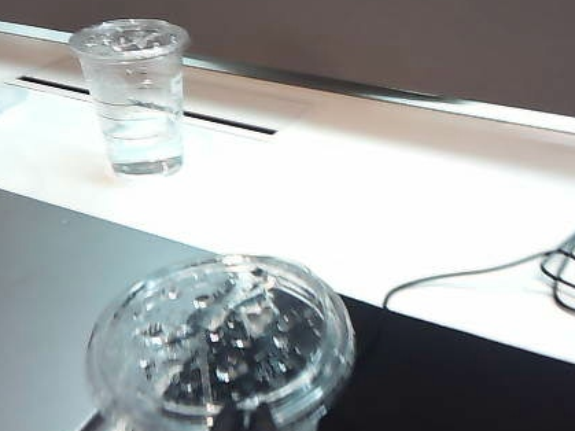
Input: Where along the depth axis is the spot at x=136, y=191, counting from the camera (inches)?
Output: About 21.4 in from the camera.
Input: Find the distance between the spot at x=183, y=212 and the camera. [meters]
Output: Estimated at 0.514 m.
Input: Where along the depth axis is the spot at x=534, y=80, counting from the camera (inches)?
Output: Depth: 23.9 in.
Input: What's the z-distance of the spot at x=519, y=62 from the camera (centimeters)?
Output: Somewhere near 60.6 cm.
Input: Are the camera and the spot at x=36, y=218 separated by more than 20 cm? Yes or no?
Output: yes
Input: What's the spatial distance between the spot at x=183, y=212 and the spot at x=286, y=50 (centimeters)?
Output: Close to 30.2 cm.
